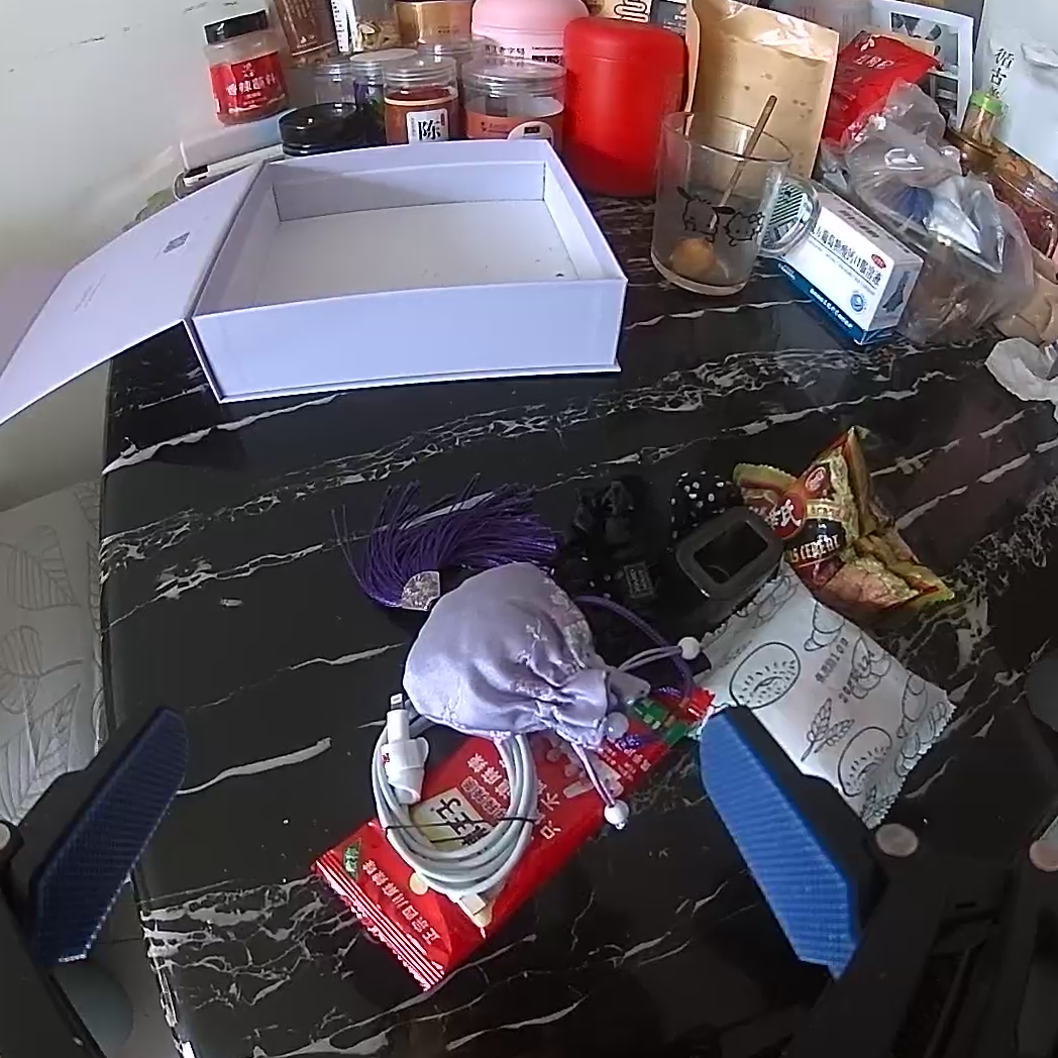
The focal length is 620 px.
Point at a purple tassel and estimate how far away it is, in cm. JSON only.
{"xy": [473, 530], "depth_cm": 27.1}
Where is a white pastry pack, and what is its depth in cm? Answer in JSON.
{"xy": [855, 722], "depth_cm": 17.1}
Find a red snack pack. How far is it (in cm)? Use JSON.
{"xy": [429, 931], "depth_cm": 16.9}
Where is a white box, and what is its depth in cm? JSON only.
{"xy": [440, 261], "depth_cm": 40.2}
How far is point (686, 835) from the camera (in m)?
0.191
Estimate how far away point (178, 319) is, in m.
0.286
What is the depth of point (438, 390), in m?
0.330
